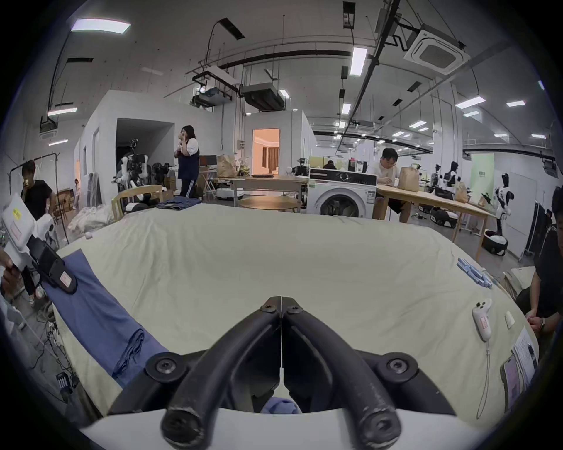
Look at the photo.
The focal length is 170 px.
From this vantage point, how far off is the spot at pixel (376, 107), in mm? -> 5912 millimeters
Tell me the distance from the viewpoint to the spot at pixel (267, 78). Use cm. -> 516.0 centimeters
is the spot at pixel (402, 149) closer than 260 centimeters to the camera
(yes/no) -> No
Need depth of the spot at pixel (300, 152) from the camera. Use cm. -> 583.7 centimeters
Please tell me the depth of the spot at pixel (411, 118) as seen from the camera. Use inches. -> 200.6 inches
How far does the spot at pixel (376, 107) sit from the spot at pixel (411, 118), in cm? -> 182.1 centimeters
